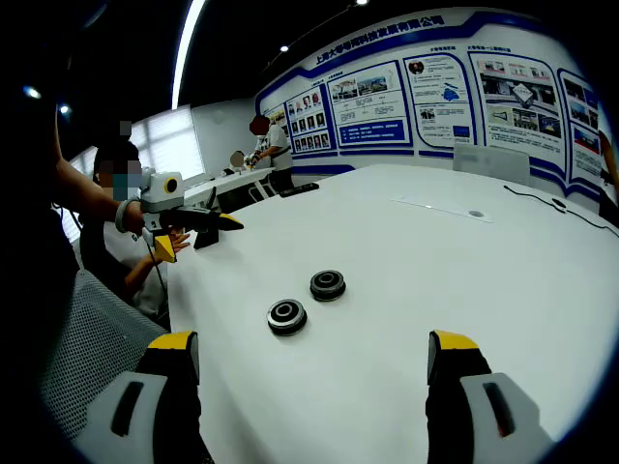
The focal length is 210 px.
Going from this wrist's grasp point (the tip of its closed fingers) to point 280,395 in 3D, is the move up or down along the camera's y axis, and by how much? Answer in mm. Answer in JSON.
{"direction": "down", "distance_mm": 73}

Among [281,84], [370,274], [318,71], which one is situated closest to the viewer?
[370,274]

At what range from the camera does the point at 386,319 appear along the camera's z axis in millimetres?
195

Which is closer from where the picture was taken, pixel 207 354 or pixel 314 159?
pixel 207 354

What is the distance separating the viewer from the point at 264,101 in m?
3.566

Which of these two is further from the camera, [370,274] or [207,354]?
[370,274]

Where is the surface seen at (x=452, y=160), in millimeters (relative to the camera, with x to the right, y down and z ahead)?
(1433, -811, 1652)

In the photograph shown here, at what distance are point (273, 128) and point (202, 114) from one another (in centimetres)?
262.2

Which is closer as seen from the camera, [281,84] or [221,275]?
[221,275]

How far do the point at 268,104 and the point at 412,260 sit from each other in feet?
14.614

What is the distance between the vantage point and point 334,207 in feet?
1.809

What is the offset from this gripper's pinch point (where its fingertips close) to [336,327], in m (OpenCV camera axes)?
(0.020, 0.031, 0.075)

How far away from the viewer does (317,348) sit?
180 mm

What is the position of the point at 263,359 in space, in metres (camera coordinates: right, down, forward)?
(-0.050, 0.119, 0.175)

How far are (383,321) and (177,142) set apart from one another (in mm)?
4652

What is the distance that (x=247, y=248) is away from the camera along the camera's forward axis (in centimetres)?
40.8

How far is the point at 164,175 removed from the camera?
0.251 metres

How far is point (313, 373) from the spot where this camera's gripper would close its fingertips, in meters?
0.065

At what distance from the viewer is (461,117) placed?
4.323 feet

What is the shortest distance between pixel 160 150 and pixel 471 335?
4.733 m

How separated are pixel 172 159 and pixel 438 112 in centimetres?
449.0

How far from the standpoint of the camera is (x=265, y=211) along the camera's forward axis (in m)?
0.626

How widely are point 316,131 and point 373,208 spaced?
2.948m

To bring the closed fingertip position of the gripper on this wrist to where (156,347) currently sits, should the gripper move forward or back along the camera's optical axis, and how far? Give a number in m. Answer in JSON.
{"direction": "back", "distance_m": 0.057}

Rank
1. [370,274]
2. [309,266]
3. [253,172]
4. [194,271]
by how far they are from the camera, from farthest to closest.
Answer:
[253,172] → [194,271] → [309,266] → [370,274]

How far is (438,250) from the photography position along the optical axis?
0.283m

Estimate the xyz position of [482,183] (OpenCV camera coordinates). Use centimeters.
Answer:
(67.7, -22.5, 59.3)
